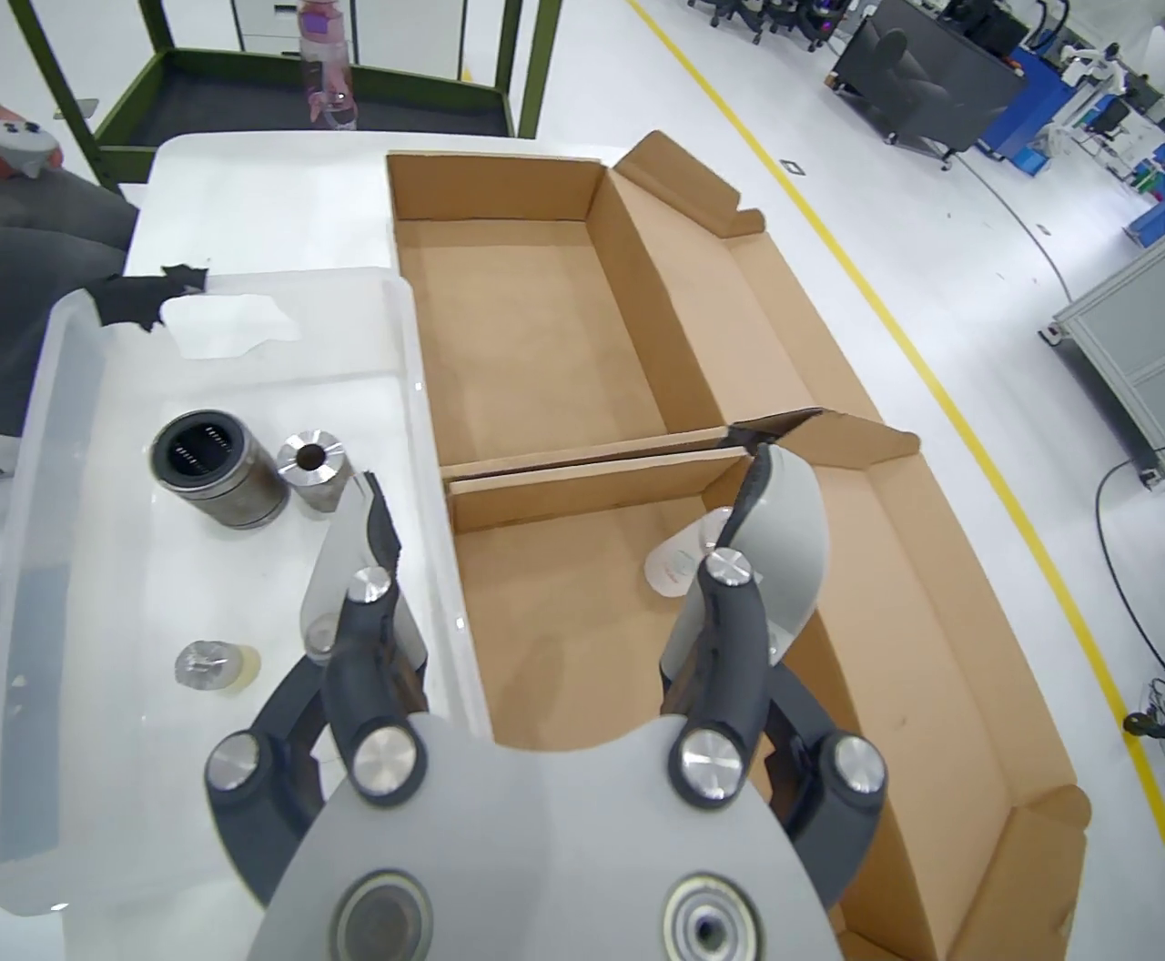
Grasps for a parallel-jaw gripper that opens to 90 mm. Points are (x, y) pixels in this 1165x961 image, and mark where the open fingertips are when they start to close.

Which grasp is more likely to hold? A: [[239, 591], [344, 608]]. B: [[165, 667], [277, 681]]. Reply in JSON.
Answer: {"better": "B", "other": "misses"}

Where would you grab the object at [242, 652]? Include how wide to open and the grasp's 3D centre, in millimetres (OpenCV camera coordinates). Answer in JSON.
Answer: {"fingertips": [[204, 721], [242, 615]], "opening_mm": 58, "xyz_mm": [-195, 117, 238]}

